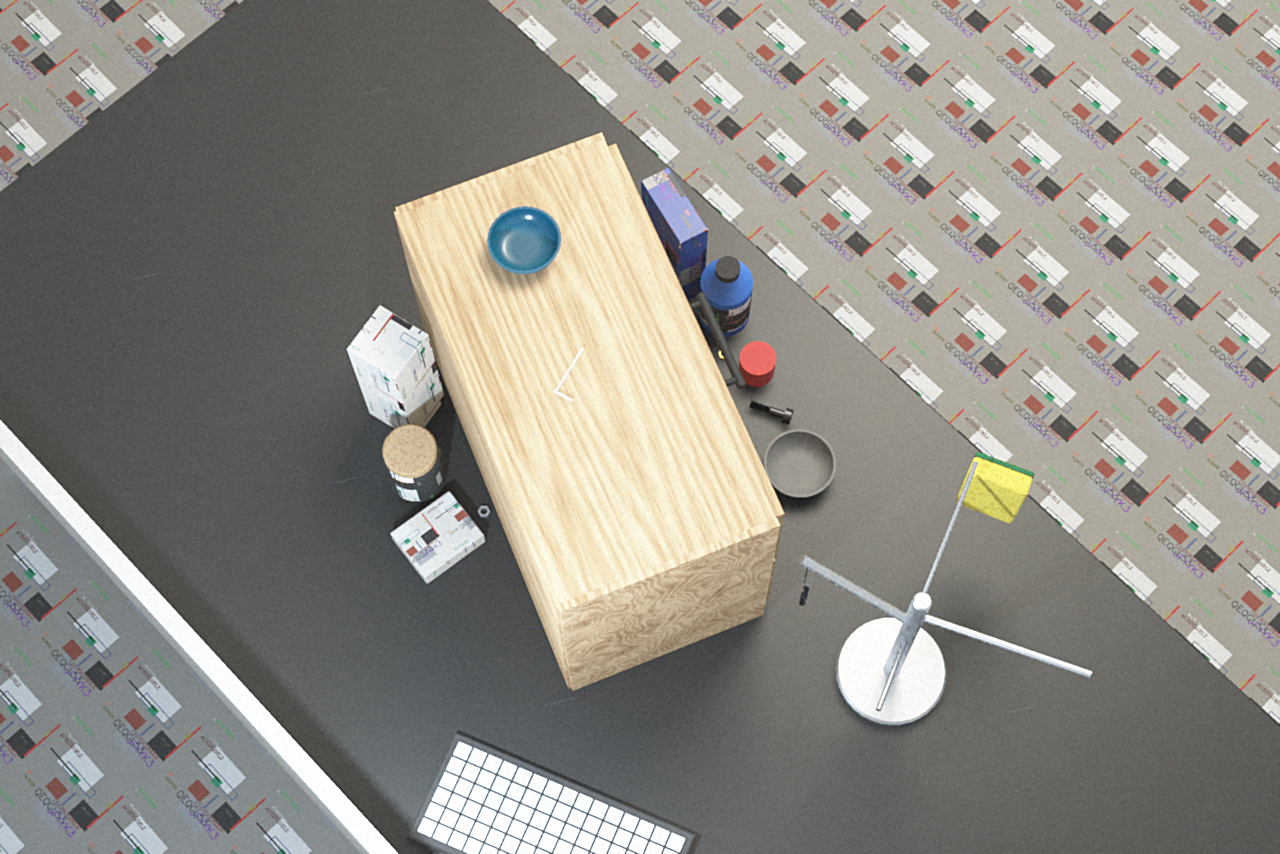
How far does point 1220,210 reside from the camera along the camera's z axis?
3400 mm

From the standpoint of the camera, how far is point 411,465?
7.898ft

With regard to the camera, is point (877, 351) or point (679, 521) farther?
point (877, 351)

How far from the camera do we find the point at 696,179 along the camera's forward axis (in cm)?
342.6

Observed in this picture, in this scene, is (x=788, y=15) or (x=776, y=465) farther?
(x=788, y=15)

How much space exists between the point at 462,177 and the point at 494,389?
0.556m

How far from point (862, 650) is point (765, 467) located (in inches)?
9.80

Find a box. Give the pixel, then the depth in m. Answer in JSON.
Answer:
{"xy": [438, 537], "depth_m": 2.451}

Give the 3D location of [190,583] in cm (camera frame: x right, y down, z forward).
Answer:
(-53.7, 18.7, 246.1)

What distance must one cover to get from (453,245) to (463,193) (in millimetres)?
64

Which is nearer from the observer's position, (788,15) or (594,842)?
(594,842)

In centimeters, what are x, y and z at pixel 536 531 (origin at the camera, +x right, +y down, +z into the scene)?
(-10.7, 10.8, 212.1)

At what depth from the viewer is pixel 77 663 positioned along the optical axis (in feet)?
10.303

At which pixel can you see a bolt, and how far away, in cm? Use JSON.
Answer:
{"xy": [773, 411], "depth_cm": 251.9}

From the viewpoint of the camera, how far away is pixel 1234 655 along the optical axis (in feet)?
10.284

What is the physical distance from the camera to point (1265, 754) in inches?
93.75

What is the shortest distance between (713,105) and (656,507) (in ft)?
4.880

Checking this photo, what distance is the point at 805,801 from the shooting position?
2365 millimetres

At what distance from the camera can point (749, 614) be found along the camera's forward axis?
2416 mm
